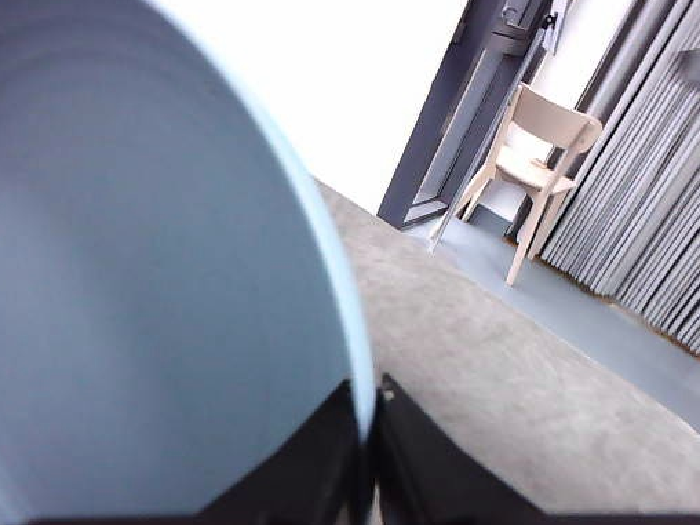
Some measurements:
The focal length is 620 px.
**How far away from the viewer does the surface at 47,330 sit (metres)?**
0.194 metres

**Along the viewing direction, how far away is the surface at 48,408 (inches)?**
7.7 inches

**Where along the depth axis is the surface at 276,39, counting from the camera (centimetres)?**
101.4 centimetres

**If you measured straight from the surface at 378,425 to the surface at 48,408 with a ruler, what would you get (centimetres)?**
12.9 centimetres

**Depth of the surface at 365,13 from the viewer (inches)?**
47.4 inches

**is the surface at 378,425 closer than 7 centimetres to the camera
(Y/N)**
N

